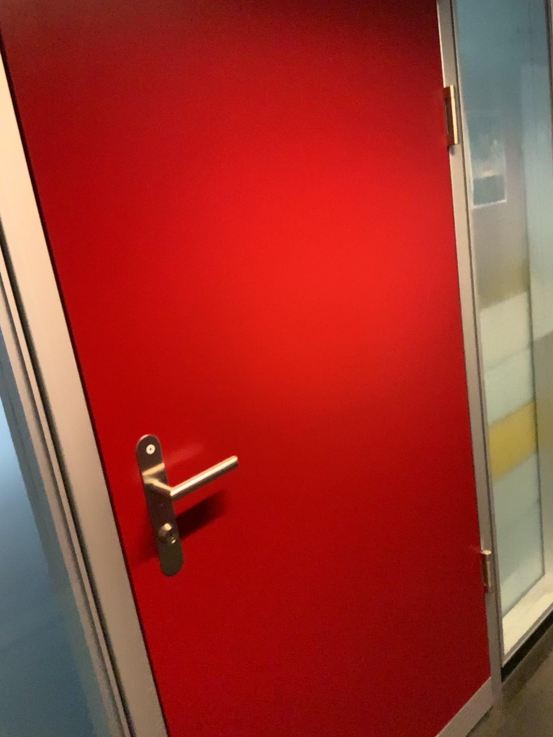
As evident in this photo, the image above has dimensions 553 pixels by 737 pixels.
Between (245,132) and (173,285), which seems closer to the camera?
(173,285)

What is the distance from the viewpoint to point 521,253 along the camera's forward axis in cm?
186

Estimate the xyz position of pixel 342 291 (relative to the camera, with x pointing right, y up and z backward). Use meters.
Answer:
(0.13, 0.13, -1.20)

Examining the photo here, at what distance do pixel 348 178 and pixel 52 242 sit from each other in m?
0.60

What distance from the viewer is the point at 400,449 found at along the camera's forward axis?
136 cm

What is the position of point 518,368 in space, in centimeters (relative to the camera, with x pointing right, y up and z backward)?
(74, -2, -187)

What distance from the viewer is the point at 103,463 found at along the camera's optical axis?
2.92 feet

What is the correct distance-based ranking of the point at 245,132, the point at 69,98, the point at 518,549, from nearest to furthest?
1. the point at 69,98
2. the point at 245,132
3. the point at 518,549

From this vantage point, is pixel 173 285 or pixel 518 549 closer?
pixel 173 285

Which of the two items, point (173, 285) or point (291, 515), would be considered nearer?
point (173, 285)

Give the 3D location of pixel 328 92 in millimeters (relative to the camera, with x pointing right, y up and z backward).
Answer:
(97, 487, -1123)

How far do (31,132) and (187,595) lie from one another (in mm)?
730

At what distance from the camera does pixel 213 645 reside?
106 centimetres

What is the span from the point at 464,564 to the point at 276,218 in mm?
1049

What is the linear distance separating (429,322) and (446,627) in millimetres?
779

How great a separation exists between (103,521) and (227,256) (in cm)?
45

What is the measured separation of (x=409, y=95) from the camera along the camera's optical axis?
1282 mm

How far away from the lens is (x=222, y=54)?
96 cm

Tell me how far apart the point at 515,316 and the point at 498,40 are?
2.51 feet

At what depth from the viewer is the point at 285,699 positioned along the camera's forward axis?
1.19m

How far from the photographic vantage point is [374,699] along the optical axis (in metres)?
1.38

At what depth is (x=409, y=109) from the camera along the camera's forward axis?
1.28 m

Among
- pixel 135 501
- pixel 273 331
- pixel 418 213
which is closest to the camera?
pixel 135 501
